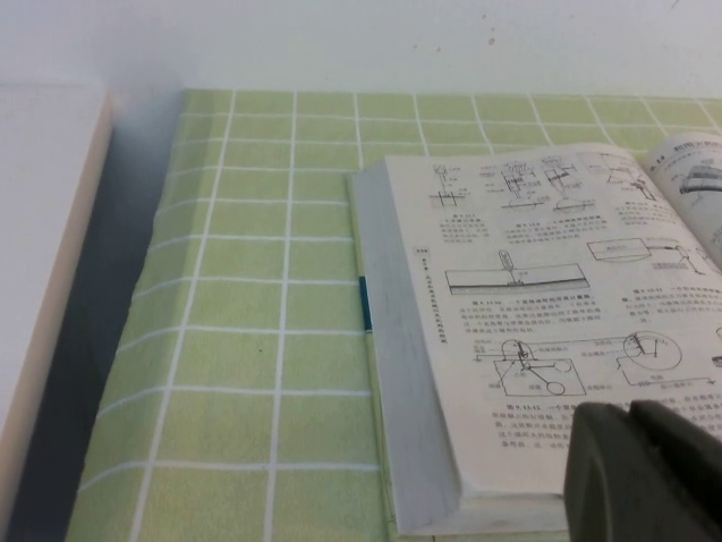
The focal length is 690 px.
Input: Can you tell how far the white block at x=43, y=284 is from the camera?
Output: 40.1cm
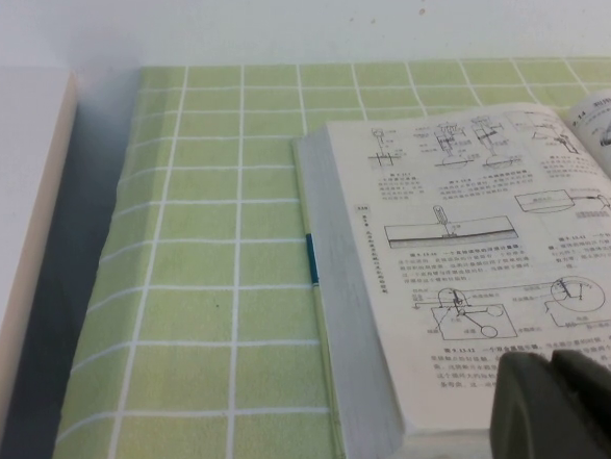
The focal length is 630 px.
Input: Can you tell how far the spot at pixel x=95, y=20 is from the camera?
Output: 53.6cm
